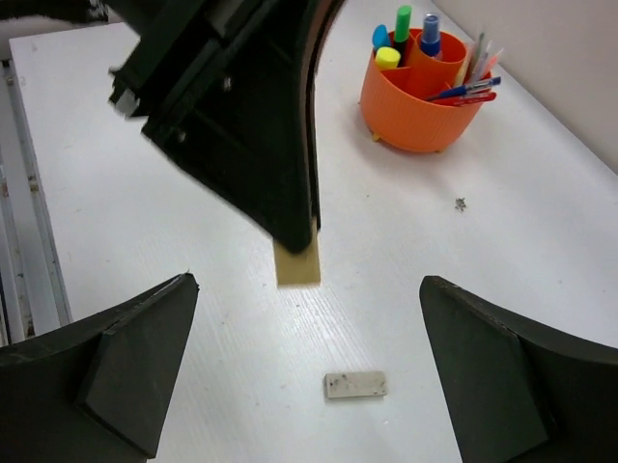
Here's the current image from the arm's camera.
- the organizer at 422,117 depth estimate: 43 cm
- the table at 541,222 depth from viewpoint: 47 cm
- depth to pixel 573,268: 44 cm
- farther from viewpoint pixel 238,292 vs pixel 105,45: Pixel 105,45
